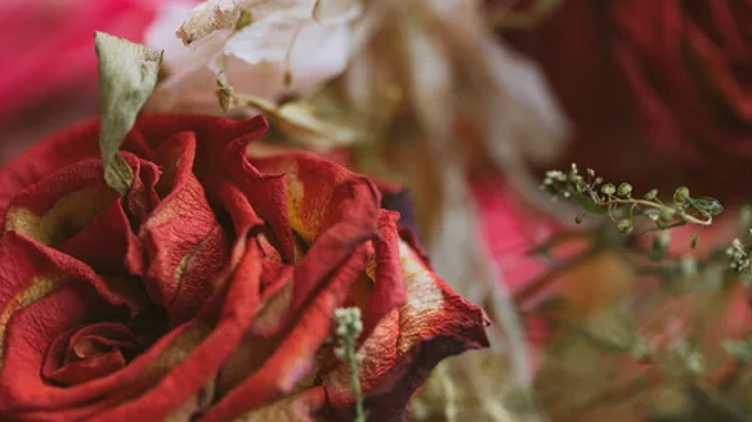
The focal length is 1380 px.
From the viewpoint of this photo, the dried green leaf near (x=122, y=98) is 14.6 cm away.
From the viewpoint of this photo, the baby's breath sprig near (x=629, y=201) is 15.1 cm away.
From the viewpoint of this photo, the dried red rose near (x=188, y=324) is 14.0 cm away.
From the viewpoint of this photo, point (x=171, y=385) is 13.4 cm away.
